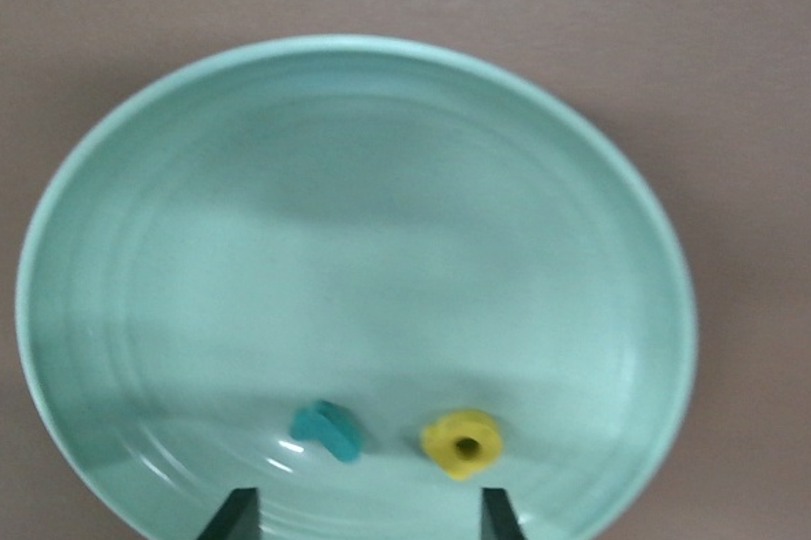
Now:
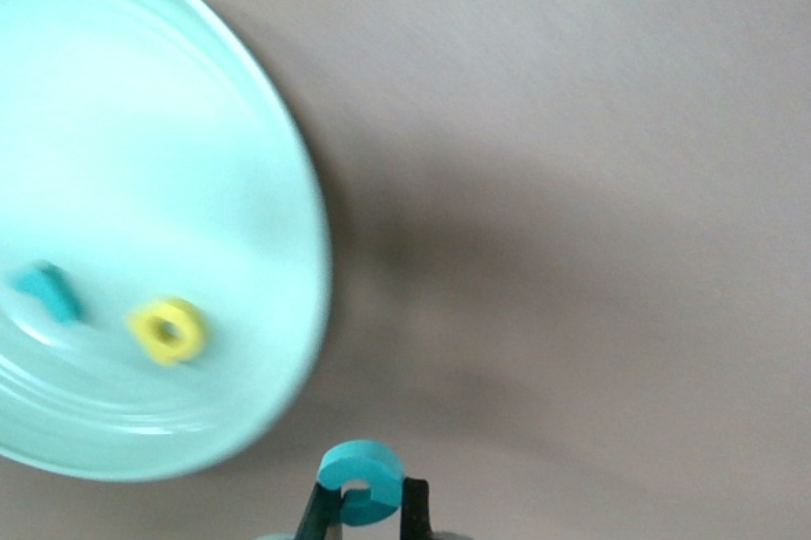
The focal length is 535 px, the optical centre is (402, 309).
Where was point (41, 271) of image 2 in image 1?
[319, 412]
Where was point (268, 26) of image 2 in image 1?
[583, 109]
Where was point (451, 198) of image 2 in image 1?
[783, 253]
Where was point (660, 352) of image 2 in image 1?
out of view
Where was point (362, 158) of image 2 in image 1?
[684, 231]
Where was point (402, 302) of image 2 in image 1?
[716, 366]
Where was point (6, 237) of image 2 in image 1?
[272, 384]
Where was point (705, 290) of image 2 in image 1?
out of view
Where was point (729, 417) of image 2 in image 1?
out of view
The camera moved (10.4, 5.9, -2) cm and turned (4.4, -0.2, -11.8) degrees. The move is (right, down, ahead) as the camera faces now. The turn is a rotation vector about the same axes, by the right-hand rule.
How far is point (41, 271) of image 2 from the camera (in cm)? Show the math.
Same point in image 1: (319, 412)
Lens distortion: small
With the camera's turn undone = (319, 412) rotated by (-4.4, 0.2, 11.8) degrees = (296, 436)
Shift in x = 296 - 41 = 255 px
Pixels from centre = 296 - 402 = -106 px
Depth = (focal length * move right - pixels from centre * move ahead) / shift = (535 * 10.4 - (-106) * (-2)) / 255 = (5564 - 212) / 255 = 5352 / 255 = 21.0 cm
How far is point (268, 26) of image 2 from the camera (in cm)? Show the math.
Same point in image 1: (583, 109)
Lens distortion: small
With the camera's turn undone = (583, 109) rotated by (-4.4, 0.2, 11.8) degrees = (613, 194)
Shift in x = 613 - 268 = 345 px
Pixels from centre = 613 - 402 = 211 px
Depth = (focal length * move right - pixels from centre * move ahead) / shift = (535 * 10.4 - 211 * (-2)) / 345 = (5564 - (-422)) / 345 = 5986 / 345 = 17.4 cm
